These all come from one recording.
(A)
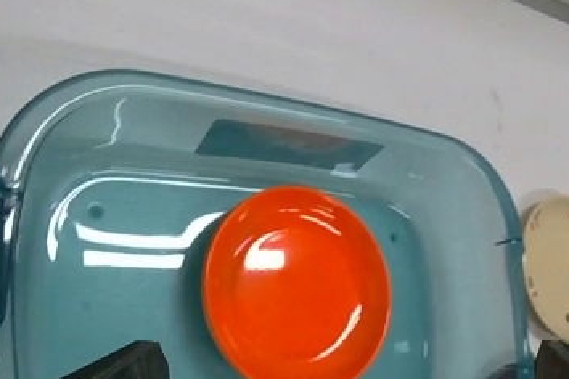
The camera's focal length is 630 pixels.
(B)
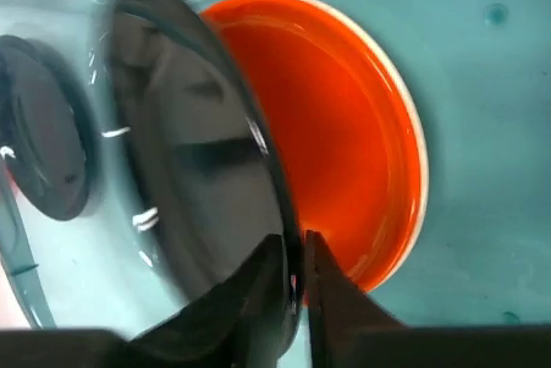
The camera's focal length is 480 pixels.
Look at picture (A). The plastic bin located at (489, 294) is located 0.371 m from the end effector's fingertips.
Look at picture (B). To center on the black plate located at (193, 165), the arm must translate left.
